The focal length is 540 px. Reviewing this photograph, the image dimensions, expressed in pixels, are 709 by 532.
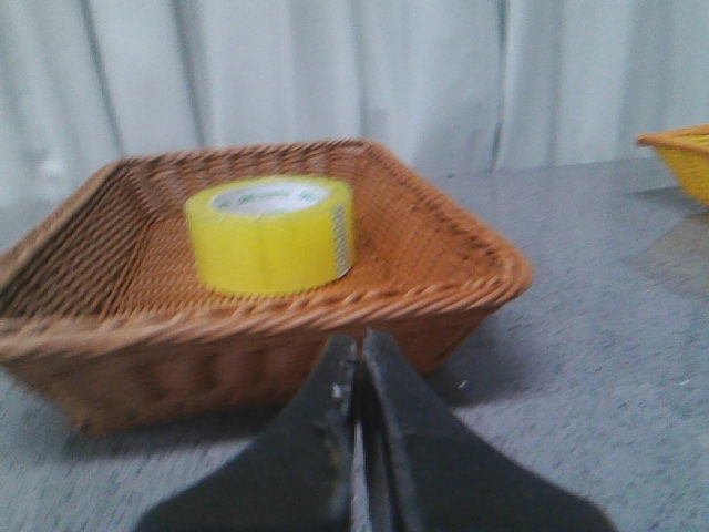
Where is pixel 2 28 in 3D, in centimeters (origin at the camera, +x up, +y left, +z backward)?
(20.2, 33.0, -51.5)

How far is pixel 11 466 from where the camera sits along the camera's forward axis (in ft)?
0.733

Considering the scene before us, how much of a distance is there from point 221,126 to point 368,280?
32.0 cm

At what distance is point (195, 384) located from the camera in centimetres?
22.4

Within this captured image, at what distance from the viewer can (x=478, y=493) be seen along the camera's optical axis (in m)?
0.057

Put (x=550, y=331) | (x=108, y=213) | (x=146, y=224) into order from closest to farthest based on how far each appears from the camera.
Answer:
(x=550, y=331) → (x=108, y=213) → (x=146, y=224)

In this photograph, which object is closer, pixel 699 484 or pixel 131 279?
pixel 699 484

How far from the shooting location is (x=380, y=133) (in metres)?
0.644

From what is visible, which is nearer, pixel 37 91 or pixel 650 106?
pixel 37 91

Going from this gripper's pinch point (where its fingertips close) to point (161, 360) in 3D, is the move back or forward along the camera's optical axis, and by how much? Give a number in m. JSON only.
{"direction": "forward", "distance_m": 0.089}

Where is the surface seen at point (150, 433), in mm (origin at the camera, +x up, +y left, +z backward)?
(-82, 89, -238)

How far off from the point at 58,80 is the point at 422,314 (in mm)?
486

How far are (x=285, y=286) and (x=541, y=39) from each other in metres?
0.462

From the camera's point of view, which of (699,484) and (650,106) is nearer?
(699,484)

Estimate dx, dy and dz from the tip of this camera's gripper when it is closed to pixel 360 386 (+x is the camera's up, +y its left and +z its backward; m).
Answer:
(0.006, -0.001, 0.014)

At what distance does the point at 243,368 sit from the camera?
0.222m

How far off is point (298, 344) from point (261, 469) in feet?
0.497

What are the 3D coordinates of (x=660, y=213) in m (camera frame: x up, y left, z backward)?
(0.028, -0.279, -0.504)

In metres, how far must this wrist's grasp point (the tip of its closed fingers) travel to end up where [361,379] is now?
0.017

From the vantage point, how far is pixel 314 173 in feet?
1.655

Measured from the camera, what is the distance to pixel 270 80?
22.94 inches

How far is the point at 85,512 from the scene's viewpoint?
0.201 meters

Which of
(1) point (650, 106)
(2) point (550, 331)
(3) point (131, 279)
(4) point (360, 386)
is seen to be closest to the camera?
(4) point (360, 386)

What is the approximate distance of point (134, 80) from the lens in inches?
21.65

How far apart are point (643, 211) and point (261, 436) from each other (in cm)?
52.0

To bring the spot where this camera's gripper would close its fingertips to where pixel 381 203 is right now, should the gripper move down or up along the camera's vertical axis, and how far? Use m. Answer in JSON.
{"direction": "up", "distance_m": 0.064}

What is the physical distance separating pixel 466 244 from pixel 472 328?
0.057 meters
